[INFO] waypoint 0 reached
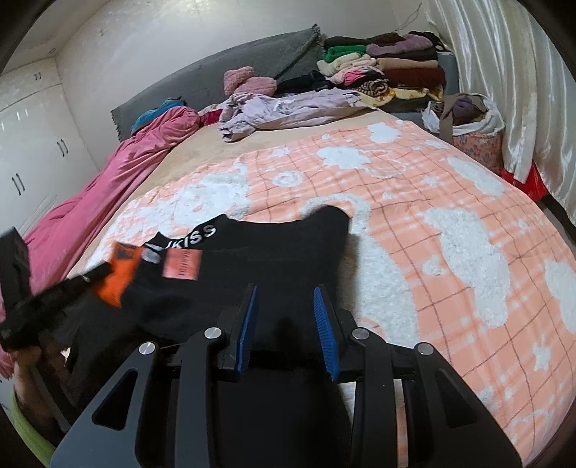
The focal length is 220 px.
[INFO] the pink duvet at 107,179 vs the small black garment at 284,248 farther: The pink duvet.
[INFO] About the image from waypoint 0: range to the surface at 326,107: 661 millimeters.
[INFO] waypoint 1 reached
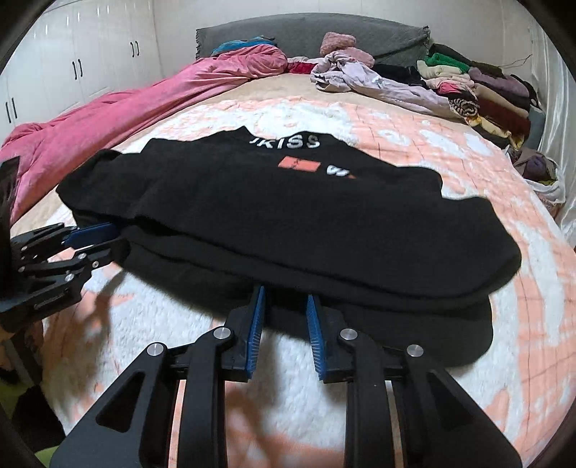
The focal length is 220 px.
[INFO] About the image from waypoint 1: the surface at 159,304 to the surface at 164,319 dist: 13 millimeters.
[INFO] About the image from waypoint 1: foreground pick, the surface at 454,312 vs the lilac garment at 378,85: The surface at 454,312.
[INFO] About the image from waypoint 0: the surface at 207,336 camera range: 72 millimeters.
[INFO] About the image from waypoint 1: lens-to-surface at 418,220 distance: 118 millimeters.
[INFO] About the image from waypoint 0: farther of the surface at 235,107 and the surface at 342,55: The surface at 342,55.
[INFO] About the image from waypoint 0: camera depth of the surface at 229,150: 696 millimeters.
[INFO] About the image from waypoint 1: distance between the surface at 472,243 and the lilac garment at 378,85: 820 millimeters.
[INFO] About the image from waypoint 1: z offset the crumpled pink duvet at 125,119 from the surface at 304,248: 376 millimeters.
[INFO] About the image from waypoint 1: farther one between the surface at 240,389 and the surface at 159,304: The surface at 159,304.
